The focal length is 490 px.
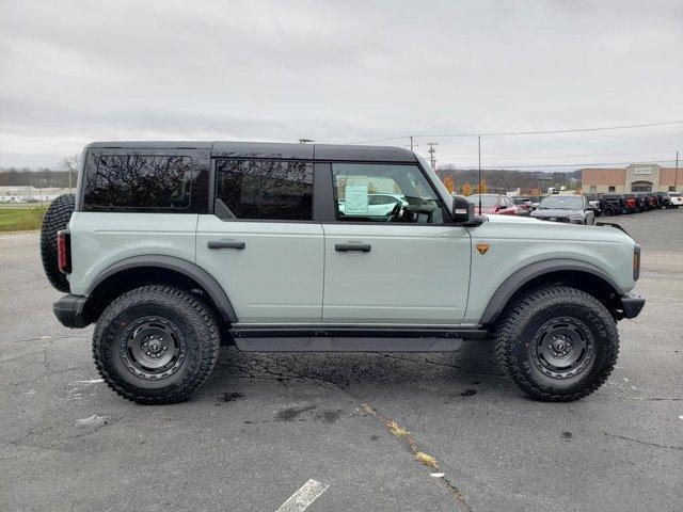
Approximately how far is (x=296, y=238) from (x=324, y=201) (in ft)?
1.23

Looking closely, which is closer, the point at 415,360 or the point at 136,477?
the point at 136,477

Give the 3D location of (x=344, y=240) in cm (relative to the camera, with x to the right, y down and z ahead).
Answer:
(2, -12, 372)

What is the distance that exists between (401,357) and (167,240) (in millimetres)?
2531

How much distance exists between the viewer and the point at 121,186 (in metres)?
3.76

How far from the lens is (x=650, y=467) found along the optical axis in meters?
2.90

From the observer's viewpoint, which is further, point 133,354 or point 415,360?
point 415,360

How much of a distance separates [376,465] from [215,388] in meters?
1.72

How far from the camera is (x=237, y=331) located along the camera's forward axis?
12.4 ft

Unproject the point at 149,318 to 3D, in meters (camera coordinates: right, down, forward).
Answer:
(-1.45, 0.47, 3.71)

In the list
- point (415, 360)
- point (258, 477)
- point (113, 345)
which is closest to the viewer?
point (258, 477)

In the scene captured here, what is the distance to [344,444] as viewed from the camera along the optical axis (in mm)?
3170

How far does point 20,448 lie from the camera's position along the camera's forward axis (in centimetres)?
310

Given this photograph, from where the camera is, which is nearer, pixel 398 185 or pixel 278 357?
pixel 398 185

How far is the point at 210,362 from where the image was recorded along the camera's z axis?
12.3ft

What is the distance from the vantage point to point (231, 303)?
3.77m

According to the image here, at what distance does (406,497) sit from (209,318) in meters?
1.97

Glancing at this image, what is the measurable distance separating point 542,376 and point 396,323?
120 centimetres

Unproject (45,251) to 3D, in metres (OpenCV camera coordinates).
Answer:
(-2.44, -0.04, 4.04)

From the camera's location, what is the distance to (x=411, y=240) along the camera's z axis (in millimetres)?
3746

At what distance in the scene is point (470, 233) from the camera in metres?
3.79

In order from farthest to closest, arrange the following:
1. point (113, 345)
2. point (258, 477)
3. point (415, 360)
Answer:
point (415, 360) > point (113, 345) > point (258, 477)

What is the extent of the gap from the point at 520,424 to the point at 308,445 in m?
1.51
